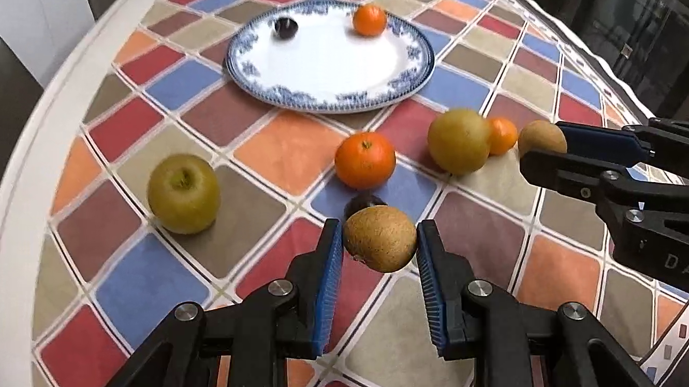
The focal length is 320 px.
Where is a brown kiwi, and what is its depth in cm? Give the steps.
Location: (379, 238)
Edges: (344, 240), (416, 238)
Apparent size = sqrt((416 - 344)^2 + (240 - 238)^2) = 72 px
Physical size ≈ 2.6 cm
Depth = focal length * physical size / apparent size = 320 * 2.6 / 72 = 11.6 cm
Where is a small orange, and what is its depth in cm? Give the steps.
Location: (369, 19)
Edges: (351, 20), (387, 22)
Apparent size = sqrt((387 - 351)^2 + (22 - 20)^2) = 36 px
Physical size ≈ 4.0 cm
Depth = focal length * physical size / apparent size = 320 * 4.0 / 36 = 35.6 cm
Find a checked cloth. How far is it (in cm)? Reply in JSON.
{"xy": [259, 154], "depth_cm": 22.6}
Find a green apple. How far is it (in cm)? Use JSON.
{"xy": [184, 193], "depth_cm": 15.2}
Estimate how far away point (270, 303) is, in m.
0.07
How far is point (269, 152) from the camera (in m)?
0.23
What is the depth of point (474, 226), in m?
0.21
